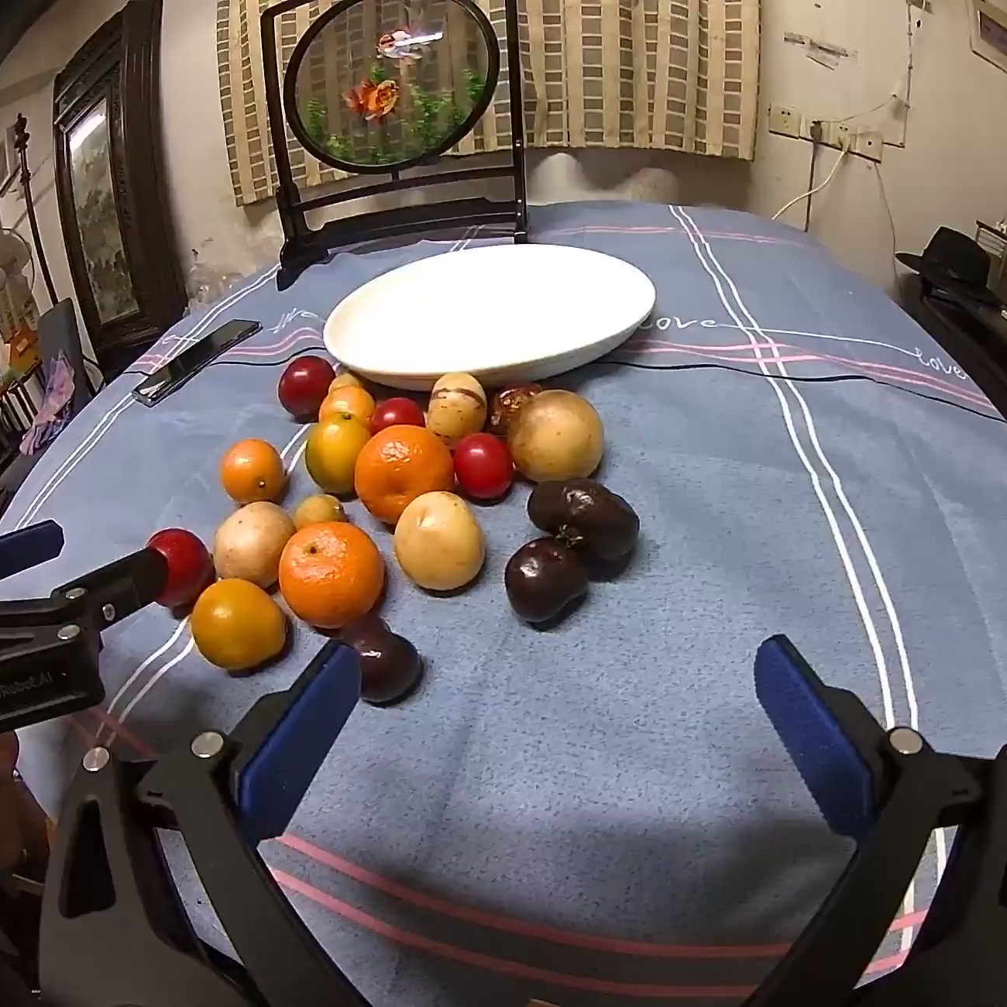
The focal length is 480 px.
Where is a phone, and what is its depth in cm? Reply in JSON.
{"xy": [166, 379], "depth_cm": 35.1}
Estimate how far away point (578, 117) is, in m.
0.832
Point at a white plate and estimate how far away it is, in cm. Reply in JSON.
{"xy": [493, 312], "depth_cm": 36.9}
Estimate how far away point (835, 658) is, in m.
0.152
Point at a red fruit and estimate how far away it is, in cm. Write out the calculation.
Pixel: (480, 456)
Endpoints: (484, 433), (484, 500)
Size in pixels = 500 - 433 = 67 px
True size ~ 3.1 cm
Distance = focal length * true size / size in pixels = 480 * 3.1 / 67 = 22.2 cm
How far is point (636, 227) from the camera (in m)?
0.544
